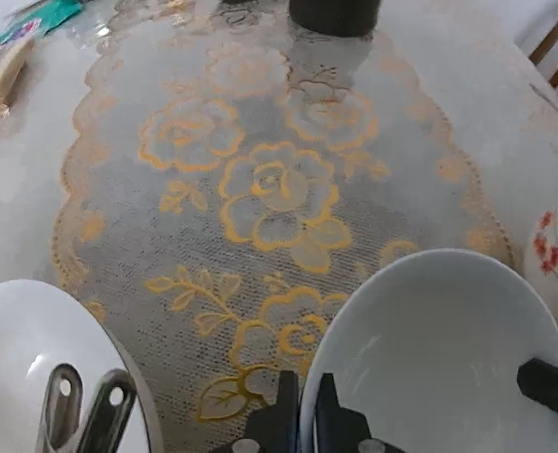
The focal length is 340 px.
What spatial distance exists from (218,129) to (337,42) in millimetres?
164

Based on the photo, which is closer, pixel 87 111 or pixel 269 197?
pixel 269 197

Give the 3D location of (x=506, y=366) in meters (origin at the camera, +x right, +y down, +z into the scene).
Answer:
(0.105, 0.060, 0.118)

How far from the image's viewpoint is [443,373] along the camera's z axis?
0.127 metres

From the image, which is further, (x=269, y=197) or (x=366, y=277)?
(x=269, y=197)

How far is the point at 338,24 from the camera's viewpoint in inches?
11.26

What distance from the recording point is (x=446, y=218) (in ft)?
0.661

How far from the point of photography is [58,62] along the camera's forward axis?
11.25 inches

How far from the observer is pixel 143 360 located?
6.03 inches

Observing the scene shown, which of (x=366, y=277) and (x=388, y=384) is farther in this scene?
(x=366, y=277)

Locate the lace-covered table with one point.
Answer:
(273,184)

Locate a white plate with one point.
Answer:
(25, 376)

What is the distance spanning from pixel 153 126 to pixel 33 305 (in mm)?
158

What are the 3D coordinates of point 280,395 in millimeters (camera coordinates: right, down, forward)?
(0, 51, 93)

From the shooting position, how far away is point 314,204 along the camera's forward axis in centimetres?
20.0

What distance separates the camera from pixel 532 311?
11.1 centimetres

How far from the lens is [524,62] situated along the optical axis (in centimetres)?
34.8

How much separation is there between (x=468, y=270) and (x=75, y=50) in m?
0.420

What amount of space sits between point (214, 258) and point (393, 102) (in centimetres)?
19.0
